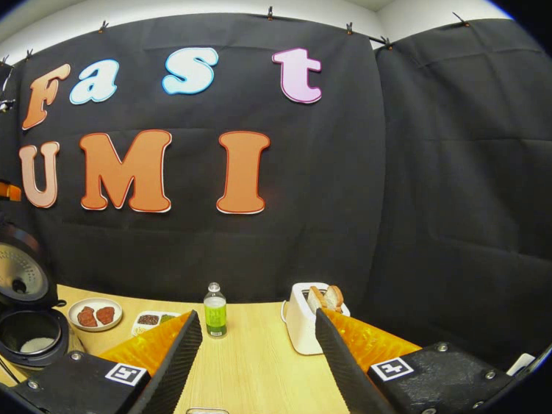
[INFO] distance camera to the spot at pixel x=353, y=304 (cm): 96.6
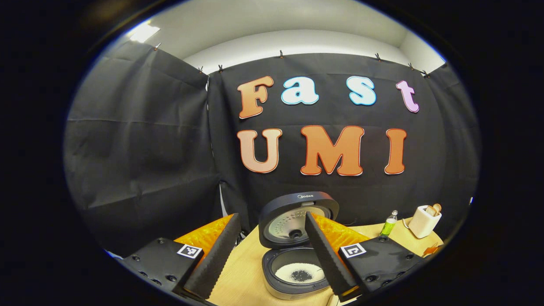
[INFO] distance camera to the spot at pixel x=317, y=223 (cm): 12.5
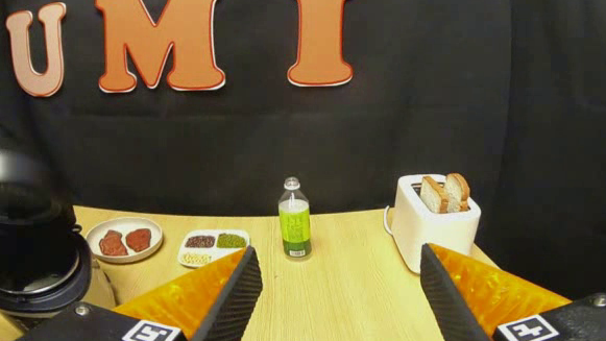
[INFO] distance camera to the spot at pixel x=295, y=308 (cm): 54.5
